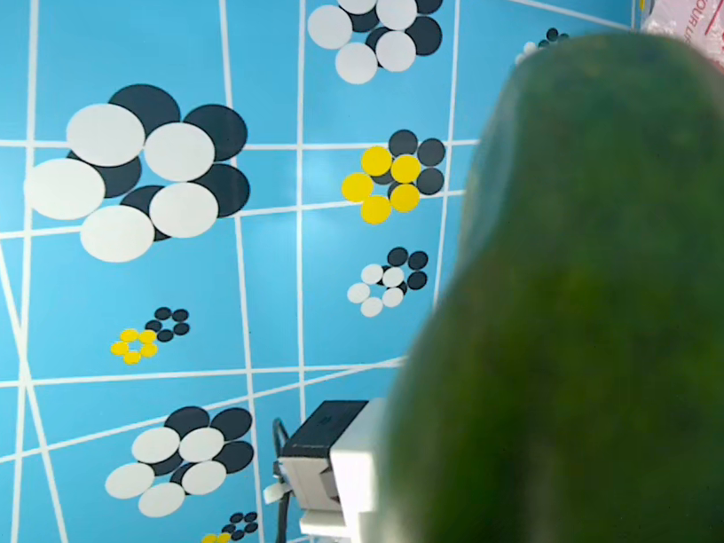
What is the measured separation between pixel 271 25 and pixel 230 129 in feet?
0.298

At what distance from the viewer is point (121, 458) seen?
69.4 cm

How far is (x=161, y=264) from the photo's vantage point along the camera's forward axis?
618mm

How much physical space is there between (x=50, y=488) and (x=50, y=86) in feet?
1.094

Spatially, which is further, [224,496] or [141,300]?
[224,496]

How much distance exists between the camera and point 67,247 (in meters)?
0.599

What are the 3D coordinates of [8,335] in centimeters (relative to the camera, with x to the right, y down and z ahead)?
(-25.2, 3.6, 62.3)

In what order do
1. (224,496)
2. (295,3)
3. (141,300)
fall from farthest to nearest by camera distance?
(224,496)
(141,300)
(295,3)

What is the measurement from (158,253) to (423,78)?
263 millimetres

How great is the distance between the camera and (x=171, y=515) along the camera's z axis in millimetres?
733

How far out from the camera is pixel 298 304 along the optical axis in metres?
0.659

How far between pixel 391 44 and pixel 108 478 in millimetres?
446

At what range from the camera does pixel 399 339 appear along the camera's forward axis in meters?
0.698

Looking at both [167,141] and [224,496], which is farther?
[224,496]

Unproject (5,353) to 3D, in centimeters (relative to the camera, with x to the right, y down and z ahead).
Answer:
(-25.5, 4.9, 63.0)

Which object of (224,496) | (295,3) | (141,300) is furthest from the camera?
(224,496)

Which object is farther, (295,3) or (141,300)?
(141,300)

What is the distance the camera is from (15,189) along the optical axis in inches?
22.55

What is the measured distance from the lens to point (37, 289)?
611 mm

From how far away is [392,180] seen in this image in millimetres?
617

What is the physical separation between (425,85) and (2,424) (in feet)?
1.396

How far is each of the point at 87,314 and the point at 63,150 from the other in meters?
0.134

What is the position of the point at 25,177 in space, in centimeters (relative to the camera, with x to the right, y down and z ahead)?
(-23.2, -7.4, 57.0)
